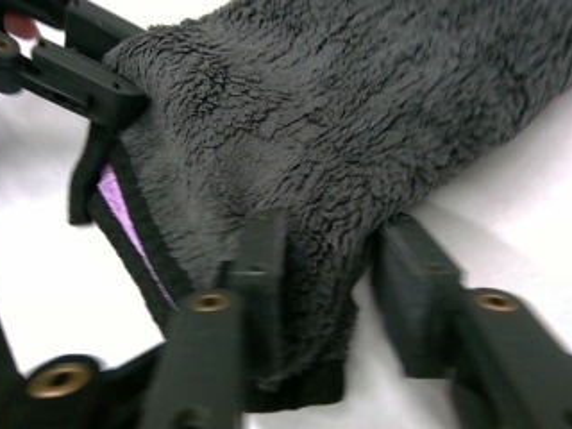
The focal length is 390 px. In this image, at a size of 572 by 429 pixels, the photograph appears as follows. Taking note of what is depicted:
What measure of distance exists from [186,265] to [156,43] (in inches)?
3.43

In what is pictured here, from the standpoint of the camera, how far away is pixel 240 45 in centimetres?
13.8

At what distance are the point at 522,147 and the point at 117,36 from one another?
0.153m

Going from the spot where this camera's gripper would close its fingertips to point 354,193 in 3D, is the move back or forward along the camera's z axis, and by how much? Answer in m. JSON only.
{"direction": "back", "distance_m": 0.024}

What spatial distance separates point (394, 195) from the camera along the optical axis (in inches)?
3.41

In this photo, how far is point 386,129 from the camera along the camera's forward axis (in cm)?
9.1

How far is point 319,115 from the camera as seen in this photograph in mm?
103

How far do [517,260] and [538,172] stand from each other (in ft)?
0.095

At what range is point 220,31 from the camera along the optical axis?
0.484ft

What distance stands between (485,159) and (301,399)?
0.263 feet

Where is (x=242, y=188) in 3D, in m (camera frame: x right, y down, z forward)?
(-0.012, -0.007, 0.104)

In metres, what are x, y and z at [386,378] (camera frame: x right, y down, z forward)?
(0.027, 0.043, 0.102)

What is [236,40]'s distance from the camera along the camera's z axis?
0.462 feet

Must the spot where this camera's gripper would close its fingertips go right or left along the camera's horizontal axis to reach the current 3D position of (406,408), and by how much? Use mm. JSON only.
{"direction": "right", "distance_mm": 19}

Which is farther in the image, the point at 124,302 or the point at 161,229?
the point at 124,302

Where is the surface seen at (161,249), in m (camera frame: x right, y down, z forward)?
(-0.035, 0.010, 0.110)

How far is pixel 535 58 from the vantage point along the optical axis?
0.275 ft

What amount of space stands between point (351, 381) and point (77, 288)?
116 mm

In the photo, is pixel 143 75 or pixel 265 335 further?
pixel 143 75

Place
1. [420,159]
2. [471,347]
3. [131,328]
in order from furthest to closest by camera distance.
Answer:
[131,328], [420,159], [471,347]

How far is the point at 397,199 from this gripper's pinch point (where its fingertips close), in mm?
31

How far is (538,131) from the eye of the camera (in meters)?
0.116

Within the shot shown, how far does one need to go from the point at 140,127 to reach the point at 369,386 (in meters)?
0.112

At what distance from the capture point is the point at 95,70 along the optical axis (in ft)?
0.435

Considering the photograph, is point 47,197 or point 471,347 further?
point 47,197

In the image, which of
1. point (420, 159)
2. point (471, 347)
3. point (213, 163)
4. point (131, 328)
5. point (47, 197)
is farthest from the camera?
point (47, 197)

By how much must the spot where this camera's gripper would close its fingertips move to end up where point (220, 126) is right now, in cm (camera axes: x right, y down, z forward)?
(-3.0, -3.2, 0.2)
